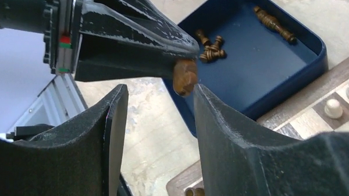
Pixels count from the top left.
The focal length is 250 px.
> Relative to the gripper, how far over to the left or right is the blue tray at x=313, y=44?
7.2 inches right
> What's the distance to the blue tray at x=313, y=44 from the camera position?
Around 11.9 inches
